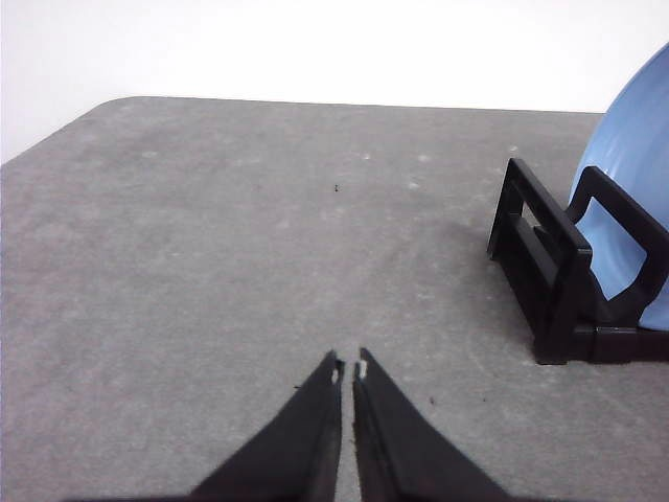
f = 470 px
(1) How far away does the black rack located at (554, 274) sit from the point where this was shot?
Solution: 0.278 m
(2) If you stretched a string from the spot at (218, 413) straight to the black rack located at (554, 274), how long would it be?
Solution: 0.202 m
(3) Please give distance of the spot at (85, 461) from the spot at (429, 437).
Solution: 0.207 m
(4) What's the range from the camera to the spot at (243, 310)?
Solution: 0.315 m
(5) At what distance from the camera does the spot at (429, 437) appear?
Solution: 0.082 m
